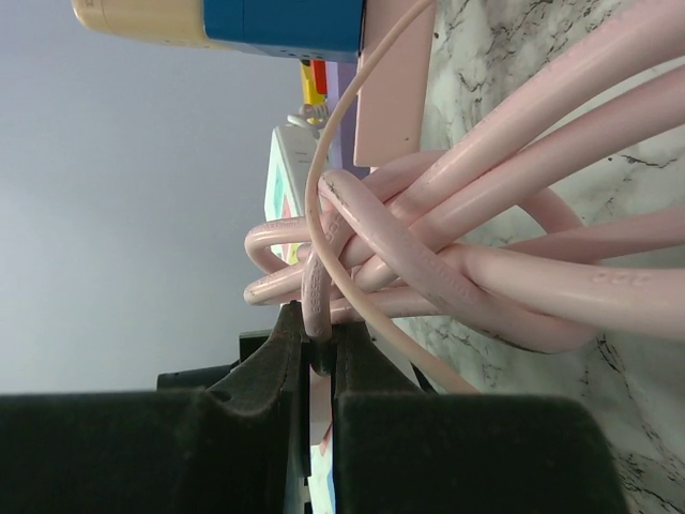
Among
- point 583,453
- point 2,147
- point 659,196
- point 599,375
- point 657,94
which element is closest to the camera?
point 583,453

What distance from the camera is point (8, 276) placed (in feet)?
2.498

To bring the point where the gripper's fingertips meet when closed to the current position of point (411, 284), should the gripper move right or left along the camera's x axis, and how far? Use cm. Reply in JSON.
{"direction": "right", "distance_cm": 1.9}

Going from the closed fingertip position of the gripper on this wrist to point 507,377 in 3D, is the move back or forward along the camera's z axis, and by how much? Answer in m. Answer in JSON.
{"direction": "forward", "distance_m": 0.085}

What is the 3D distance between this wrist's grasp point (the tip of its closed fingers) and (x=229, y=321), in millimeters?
713

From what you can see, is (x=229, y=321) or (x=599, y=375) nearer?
(x=599, y=375)

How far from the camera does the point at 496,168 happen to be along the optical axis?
0.079m

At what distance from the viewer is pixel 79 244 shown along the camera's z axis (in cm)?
76.8

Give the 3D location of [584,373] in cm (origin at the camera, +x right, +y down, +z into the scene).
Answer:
(9.4, 4.5, 16.4)

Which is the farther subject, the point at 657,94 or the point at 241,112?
the point at 241,112

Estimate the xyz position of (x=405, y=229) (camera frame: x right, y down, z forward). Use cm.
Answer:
(1.2, -0.6, 8.2)

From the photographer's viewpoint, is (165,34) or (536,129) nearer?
(536,129)

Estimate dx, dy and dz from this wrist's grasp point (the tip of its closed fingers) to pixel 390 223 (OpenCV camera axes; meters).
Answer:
(0.015, -0.027, -0.066)

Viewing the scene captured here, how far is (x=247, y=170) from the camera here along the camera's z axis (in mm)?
783

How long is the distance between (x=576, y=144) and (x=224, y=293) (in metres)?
0.795

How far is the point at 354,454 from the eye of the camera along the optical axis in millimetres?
31

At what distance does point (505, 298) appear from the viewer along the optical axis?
0.262 feet

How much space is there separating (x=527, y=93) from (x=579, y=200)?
0.318 feet

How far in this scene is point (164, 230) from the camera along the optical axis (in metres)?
0.781

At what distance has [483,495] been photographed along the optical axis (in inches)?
1.14

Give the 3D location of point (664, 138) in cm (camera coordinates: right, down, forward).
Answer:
(8.6, -3.2, 11.2)

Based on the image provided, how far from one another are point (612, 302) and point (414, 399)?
42 mm

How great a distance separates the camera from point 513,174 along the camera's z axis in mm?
75

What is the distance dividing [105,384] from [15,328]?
7.57 inches

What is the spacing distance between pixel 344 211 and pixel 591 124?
1.84 inches

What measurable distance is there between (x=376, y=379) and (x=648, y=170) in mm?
101

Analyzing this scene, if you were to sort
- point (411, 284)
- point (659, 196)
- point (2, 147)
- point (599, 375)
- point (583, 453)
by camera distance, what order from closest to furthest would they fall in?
1. point (583, 453)
2. point (411, 284)
3. point (659, 196)
4. point (599, 375)
5. point (2, 147)
